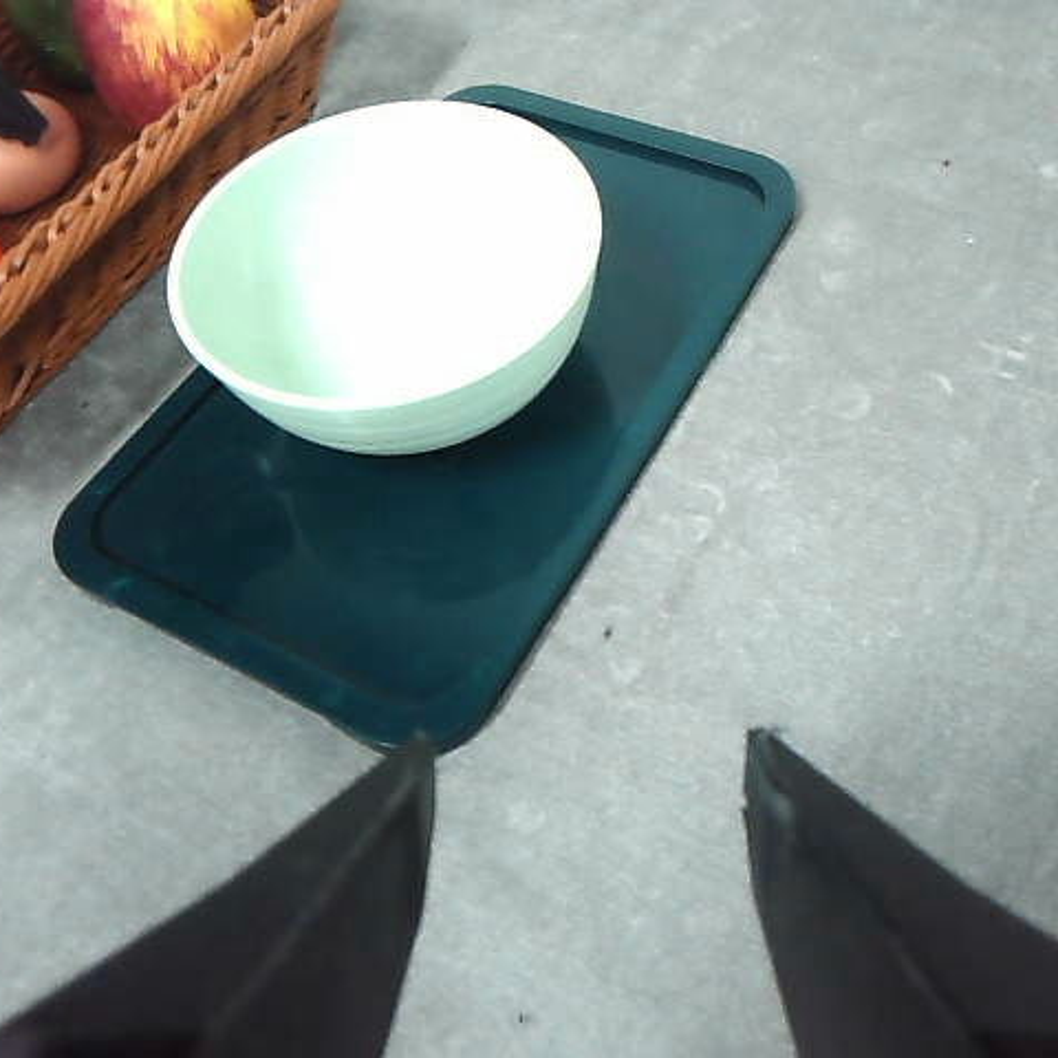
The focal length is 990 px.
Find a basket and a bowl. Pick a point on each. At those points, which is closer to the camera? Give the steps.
Basket: at (78, 252), depth ≈ 31.3 cm
Bowl: at (382, 281), depth ≈ 35.1 cm
Depths: 31.3 < 35.1
Closer: basket
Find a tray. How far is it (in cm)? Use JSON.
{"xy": [386, 589], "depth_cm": 31.0}
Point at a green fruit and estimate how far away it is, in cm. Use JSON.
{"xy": [49, 38], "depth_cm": 40.5}
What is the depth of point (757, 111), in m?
0.419
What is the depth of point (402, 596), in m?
0.308
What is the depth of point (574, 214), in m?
0.303
